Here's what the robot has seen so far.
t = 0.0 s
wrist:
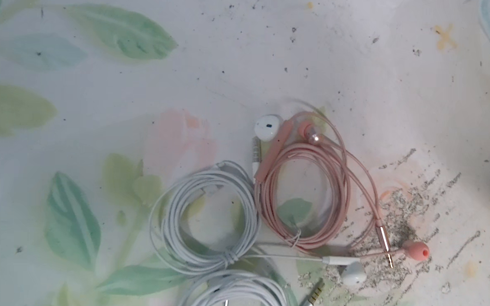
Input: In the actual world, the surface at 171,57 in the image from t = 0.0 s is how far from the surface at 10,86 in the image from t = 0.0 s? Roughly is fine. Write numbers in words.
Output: Eight centimetres.
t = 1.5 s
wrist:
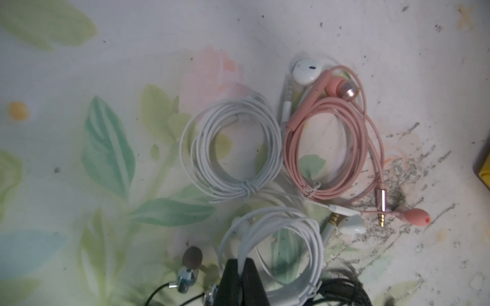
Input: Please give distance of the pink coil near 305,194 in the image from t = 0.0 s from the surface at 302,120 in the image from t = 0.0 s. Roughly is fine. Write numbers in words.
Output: Five centimetres.
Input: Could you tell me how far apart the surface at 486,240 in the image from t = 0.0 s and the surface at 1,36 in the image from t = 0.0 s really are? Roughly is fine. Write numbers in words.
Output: Thirty-three centimetres.
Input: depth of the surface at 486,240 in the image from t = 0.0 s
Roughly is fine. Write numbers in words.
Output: Eighteen centimetres.
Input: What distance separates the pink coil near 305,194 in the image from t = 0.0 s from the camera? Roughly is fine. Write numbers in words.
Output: Seventeen centimetres.
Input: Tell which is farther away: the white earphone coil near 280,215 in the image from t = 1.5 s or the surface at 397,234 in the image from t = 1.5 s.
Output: The surface at 397,234 in the image from t = 1.5 s.
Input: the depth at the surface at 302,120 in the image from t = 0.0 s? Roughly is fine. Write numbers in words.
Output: Eighteen centimetres.
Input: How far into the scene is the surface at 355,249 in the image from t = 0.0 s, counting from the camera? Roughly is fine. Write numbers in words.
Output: Seventeen centimetres.
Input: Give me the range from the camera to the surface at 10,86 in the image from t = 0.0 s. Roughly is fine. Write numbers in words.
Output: Seventeen centimetres.
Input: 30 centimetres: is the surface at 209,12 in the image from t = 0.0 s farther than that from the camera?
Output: No.
